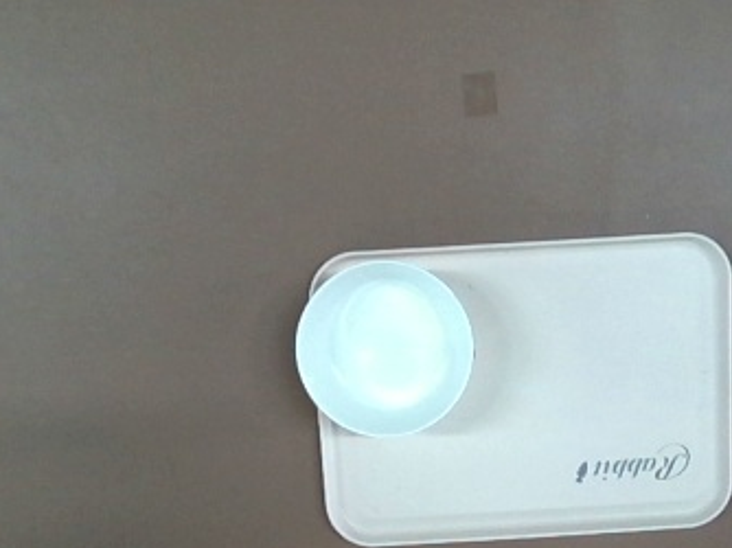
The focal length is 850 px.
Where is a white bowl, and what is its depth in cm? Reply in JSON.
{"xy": [386, 329], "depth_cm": 60.6}
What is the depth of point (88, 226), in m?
0.61
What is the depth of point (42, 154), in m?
0.60
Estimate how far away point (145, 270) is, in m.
0.62
